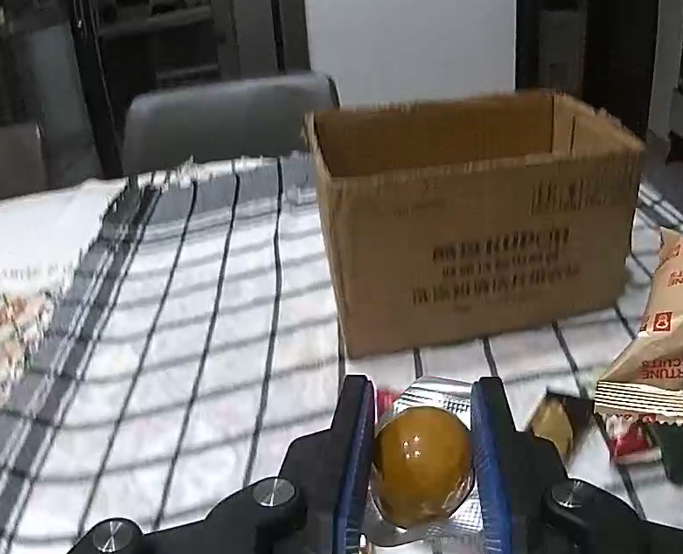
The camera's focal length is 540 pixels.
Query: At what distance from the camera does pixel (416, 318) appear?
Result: Approximately 0.391 m.
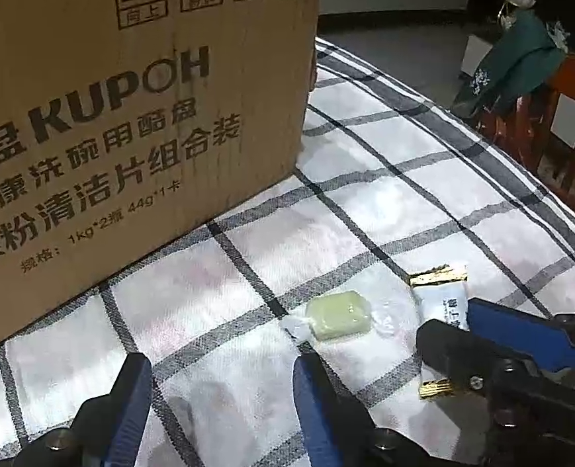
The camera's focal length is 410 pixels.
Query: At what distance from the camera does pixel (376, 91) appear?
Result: Approximately 0.313 m.
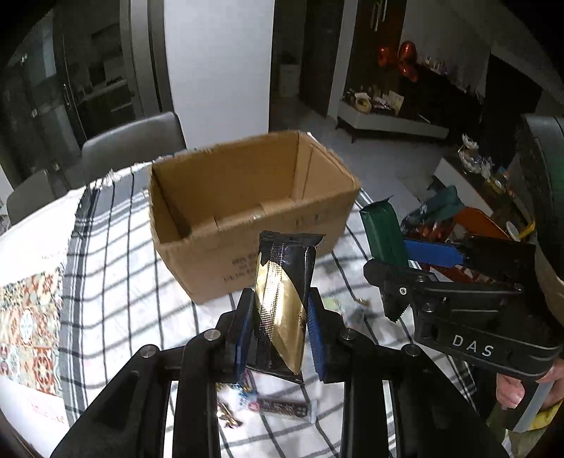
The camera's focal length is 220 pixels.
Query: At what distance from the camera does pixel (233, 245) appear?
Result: Approximately 0.210 m.
